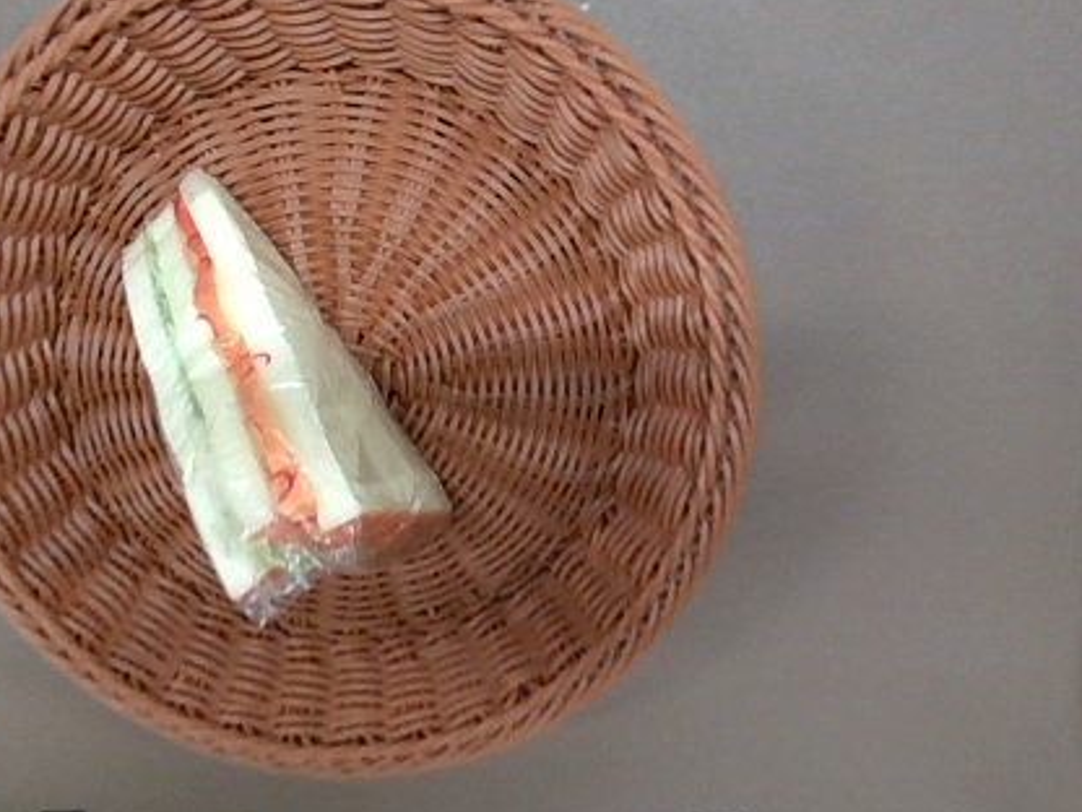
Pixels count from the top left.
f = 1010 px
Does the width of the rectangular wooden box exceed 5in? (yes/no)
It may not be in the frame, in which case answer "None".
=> None
Find the reddish-brown wicker basket and give the pixel. It may not be in the frame, in which case answer "None".
=> (599, 261)
